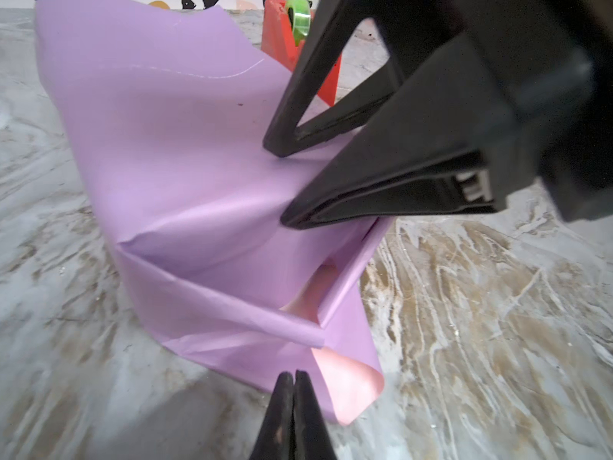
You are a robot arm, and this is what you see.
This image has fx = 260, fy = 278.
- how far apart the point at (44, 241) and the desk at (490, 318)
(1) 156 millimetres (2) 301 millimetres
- 2
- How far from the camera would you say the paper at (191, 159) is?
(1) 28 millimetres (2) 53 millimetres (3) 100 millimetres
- 3
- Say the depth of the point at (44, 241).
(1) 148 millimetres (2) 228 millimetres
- 1
